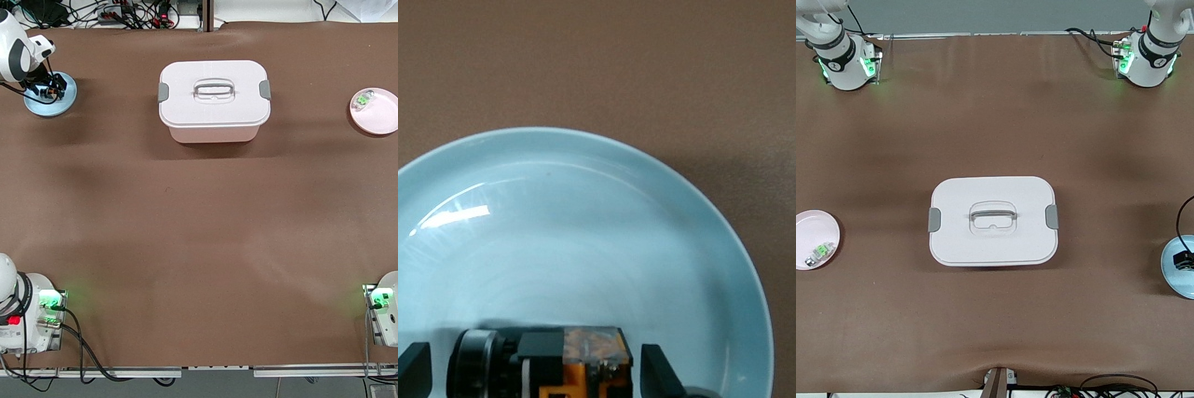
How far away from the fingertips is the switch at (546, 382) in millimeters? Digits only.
39
